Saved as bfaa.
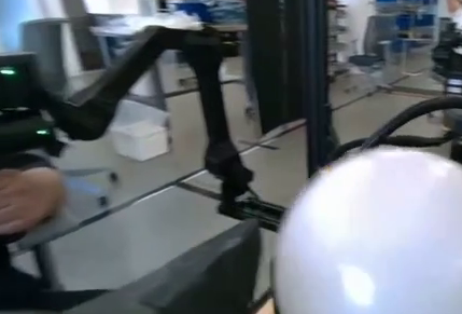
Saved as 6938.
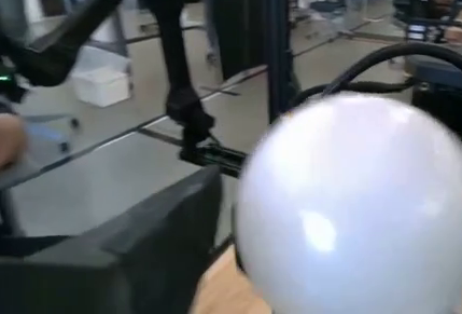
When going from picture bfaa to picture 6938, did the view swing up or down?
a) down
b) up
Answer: a)
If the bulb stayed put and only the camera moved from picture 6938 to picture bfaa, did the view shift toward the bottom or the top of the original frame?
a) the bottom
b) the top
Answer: b)
